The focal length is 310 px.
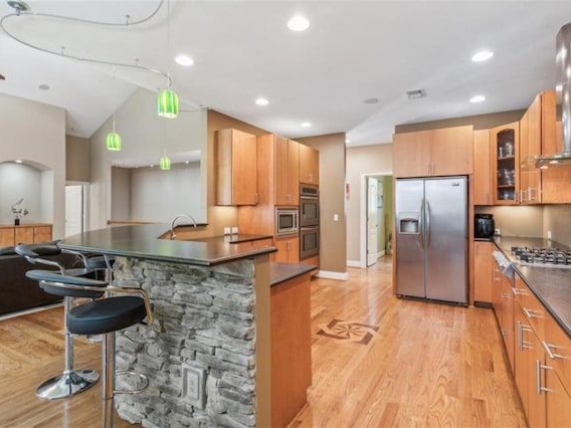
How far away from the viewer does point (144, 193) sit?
30.6 ft

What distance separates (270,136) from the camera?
493 cm

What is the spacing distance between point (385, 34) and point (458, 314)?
3.31m

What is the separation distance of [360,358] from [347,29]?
279cm

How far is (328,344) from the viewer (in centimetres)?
307

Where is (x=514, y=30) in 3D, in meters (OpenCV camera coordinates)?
(1.86, -1.49, 2.53)

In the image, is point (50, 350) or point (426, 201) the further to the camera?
point (426, 201)

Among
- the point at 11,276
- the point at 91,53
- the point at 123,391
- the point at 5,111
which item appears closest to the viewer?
the point at 123,391

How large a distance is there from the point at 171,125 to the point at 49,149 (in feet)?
9.89

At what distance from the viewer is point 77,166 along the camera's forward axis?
829cm

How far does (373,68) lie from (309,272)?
2.34m

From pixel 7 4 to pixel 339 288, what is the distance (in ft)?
16.4

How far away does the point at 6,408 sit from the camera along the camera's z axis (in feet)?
7.01

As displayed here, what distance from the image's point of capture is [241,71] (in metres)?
3.32

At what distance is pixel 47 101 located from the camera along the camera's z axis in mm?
7032

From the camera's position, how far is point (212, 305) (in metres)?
1.64

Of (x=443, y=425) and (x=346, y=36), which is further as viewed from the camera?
(x=346, y=36)

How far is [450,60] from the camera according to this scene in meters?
3.05

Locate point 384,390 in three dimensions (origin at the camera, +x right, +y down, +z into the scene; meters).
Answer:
(0.73, 1.29, 2.29)

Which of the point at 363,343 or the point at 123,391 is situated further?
the point at 363,343

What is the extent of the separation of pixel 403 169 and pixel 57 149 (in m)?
7.54

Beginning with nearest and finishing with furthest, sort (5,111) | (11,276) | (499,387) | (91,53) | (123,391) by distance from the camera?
1. (123,391)
2. (499,387)
3. (91,53)
4. (11,276)
5. (5,111)

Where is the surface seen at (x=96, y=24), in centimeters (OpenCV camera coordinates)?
(-149, -149, 246)
